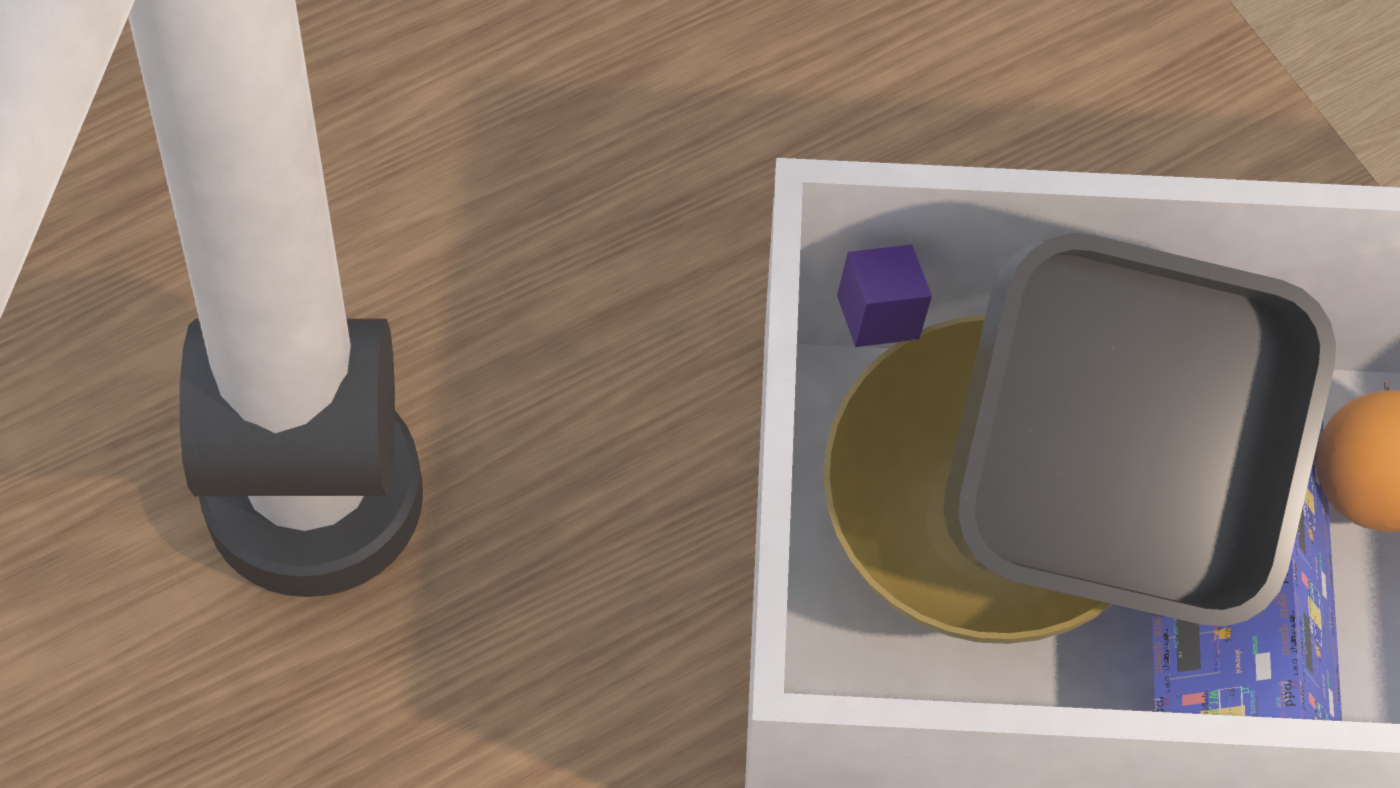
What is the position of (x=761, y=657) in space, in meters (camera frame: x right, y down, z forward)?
(0.028, 0.120, 1.246)

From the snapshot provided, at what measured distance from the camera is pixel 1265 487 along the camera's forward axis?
4.411 ft

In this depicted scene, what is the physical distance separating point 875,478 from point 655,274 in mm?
193

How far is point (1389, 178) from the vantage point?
8.099 ft

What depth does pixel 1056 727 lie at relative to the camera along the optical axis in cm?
123.2

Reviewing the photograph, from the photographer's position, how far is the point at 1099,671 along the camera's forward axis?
4.674ft

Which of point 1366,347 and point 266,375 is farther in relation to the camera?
point 1366,347

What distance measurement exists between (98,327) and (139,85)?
0.161m

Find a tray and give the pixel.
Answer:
(1140, 428)

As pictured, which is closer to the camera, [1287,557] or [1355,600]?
[1287,557]

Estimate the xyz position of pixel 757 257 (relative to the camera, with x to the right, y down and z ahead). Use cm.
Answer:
(3.2, -7.7, 154.2)

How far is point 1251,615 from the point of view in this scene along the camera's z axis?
4.265 feet

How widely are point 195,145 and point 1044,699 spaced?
0.539 metres

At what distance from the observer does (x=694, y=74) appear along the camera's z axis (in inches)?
62.96

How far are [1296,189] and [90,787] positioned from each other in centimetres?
67.9

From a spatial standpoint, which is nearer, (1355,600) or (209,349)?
(209,349)

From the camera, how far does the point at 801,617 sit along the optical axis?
1.437 metres

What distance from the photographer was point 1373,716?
1415 mm
